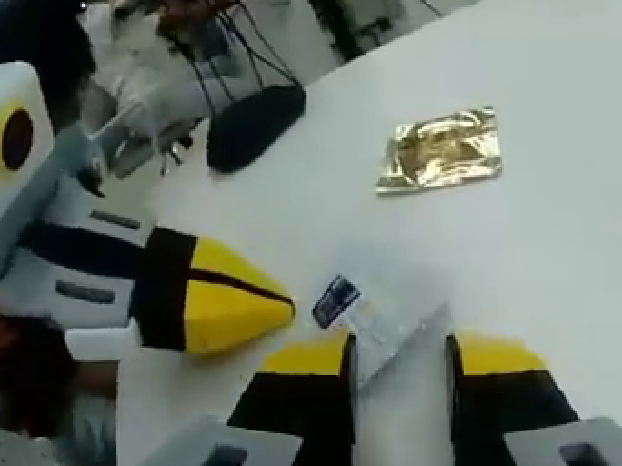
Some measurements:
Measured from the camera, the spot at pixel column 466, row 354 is 9.6 centimeters away.
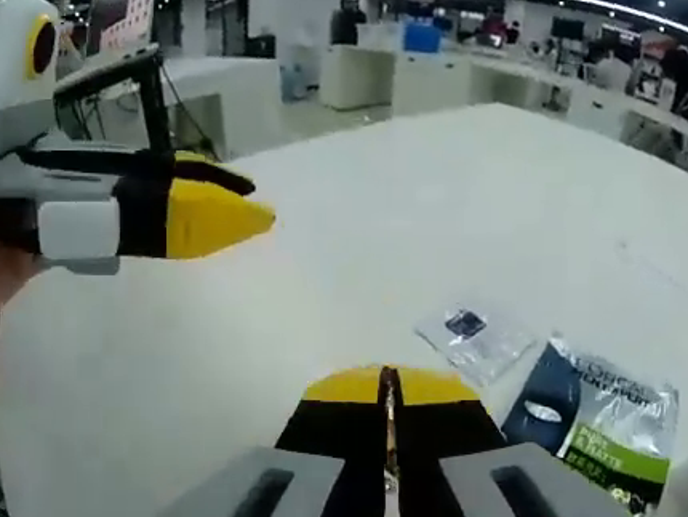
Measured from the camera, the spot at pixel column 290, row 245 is 31.2 centimeters away.
